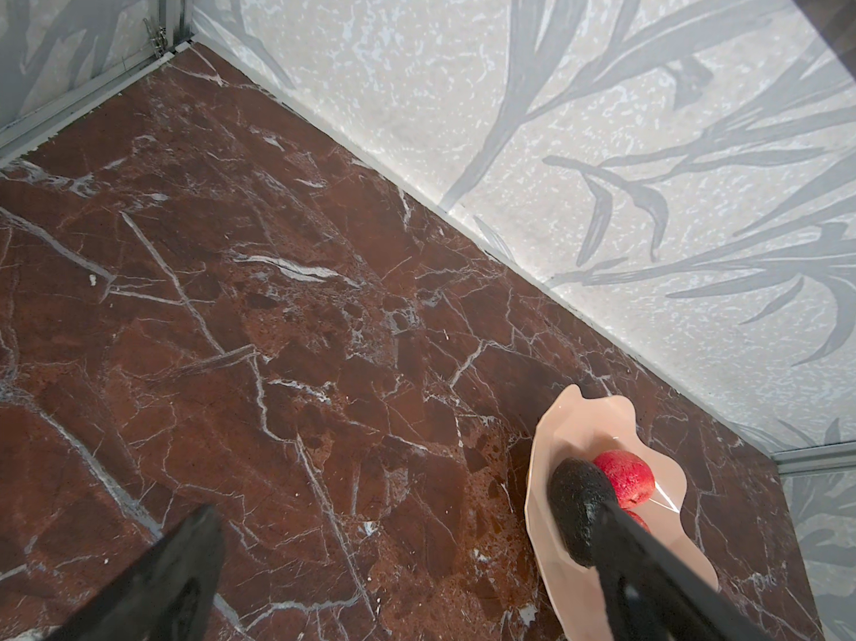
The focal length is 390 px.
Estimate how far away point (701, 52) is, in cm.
36.2
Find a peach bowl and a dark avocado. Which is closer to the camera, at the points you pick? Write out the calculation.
Peach bowl: at (582, 428), depth ~ 44.4 cm
Dark avocado: at (578, 486), depth ~ 37.8 cm
Compare the depths: 37.8 < 44.4
Closer: dark avocado
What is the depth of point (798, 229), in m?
0.451
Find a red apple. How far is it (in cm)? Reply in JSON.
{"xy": [621, 464], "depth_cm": 40.5}
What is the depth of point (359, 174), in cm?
48.0
